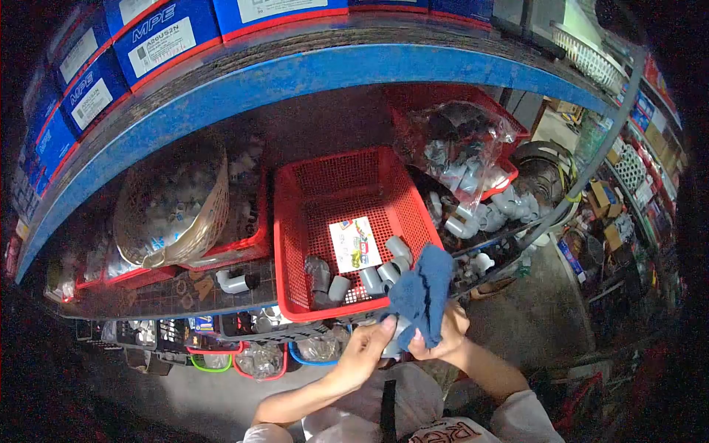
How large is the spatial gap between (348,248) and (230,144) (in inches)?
14.07

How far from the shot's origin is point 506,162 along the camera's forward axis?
0.501 m

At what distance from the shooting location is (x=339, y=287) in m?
0.407

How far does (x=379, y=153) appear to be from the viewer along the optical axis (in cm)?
54.5

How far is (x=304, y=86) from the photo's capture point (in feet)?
0.395

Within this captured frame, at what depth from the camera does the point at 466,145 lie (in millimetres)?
339

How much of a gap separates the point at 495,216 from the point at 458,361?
0.377 meters

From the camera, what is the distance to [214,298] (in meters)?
0.430

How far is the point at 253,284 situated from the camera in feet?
1.446

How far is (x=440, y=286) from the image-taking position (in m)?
0.198

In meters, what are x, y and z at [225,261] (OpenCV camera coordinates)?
(-0.278, 0.084, 0.455)

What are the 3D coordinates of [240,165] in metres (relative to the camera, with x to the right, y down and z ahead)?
(-0.238, -0.132, 0.452)

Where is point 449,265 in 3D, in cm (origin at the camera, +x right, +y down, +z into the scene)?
(10.1, 4.1, 20.6)

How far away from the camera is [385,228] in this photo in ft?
1.650
